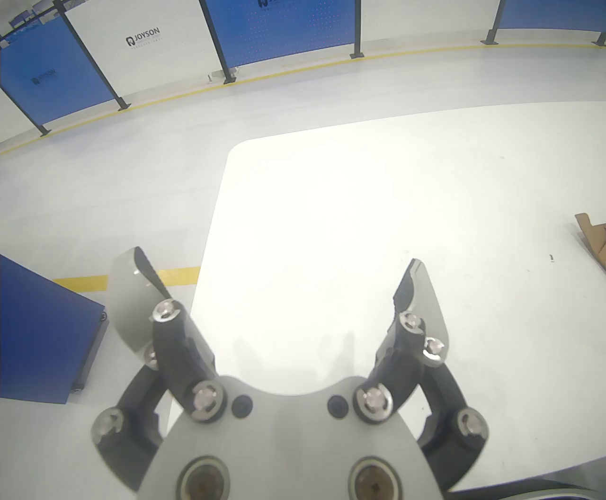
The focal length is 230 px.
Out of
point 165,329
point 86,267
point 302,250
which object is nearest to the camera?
point 165,329

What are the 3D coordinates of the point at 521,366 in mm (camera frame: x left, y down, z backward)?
(-230, 118, -210)

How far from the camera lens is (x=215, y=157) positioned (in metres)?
1.82

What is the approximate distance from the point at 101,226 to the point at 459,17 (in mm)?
3926

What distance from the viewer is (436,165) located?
390 millimetres

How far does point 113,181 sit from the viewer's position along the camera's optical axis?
188.6 cm

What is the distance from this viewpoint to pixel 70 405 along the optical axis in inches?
34.65

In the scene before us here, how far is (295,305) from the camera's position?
0.945 ft

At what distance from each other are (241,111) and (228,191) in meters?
2.25

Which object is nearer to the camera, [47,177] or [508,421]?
[508,421]

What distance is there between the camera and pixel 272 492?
44 millimetres

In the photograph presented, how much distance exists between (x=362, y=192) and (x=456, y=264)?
17.8 cm

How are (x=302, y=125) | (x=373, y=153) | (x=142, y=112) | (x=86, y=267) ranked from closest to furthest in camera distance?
(x=373, y=153), (x=86, y=267), (x=302, y=125), (x=142, y=112)

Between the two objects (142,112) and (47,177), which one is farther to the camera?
(142,112)

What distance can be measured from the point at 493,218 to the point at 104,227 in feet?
6.71

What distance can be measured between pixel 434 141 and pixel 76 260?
6.402ft

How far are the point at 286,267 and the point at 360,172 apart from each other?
0.23m

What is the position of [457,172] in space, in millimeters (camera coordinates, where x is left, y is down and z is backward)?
(-277, -132, -374)

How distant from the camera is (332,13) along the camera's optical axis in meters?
2.20

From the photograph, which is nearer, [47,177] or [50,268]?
[50,268]

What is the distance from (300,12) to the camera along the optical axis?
218.1cm

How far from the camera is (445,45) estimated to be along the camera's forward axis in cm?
238.1

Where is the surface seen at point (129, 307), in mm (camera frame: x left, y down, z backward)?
(58, 20, -77)
